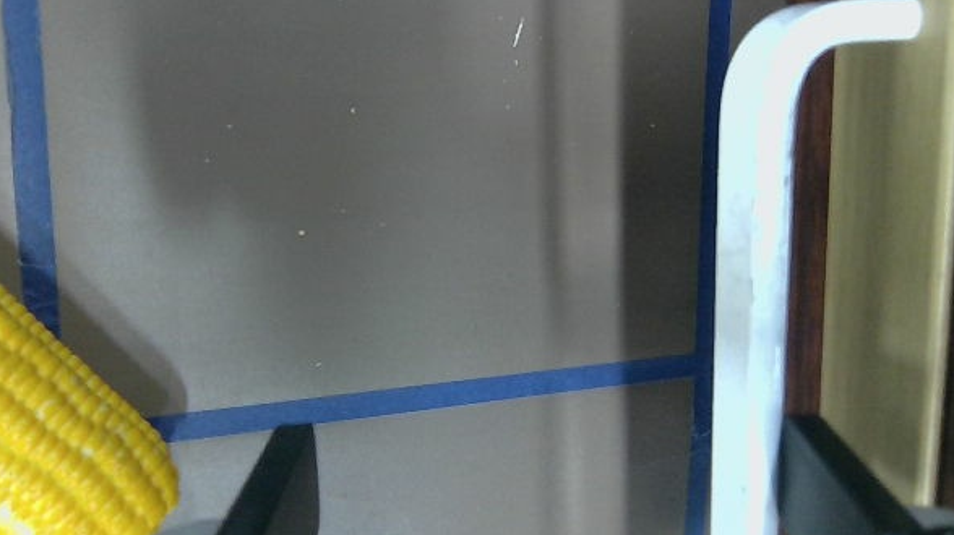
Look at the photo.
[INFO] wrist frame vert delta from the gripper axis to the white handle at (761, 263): Up: 4 centimeters.
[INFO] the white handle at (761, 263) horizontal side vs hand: Right.
